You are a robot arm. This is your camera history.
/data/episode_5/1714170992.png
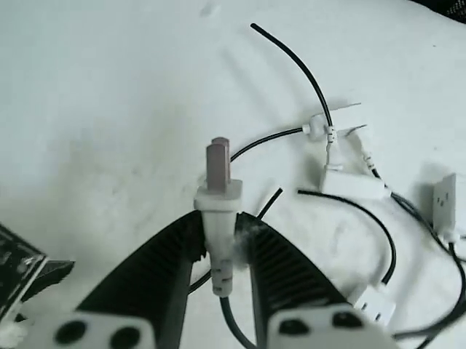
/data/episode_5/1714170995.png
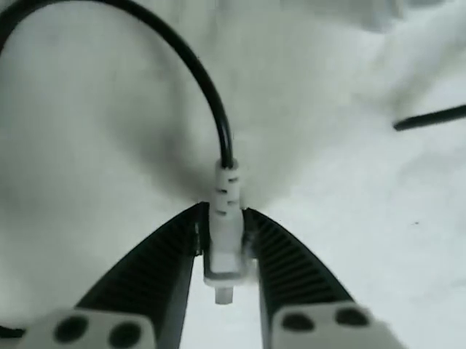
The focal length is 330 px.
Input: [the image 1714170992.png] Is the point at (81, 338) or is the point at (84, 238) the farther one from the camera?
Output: the point at (84, 238)
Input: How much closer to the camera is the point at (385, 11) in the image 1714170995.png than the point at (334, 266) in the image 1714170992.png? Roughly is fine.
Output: 180mm
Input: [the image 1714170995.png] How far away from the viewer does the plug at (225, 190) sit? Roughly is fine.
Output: 105mm
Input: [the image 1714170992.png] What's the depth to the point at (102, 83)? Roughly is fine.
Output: 339mm
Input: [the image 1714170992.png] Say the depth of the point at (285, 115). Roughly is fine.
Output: 316mm
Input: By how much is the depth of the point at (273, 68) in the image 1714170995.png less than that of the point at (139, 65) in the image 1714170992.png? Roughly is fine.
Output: 237mm
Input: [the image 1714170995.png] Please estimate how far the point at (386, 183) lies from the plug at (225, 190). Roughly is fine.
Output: 61mm
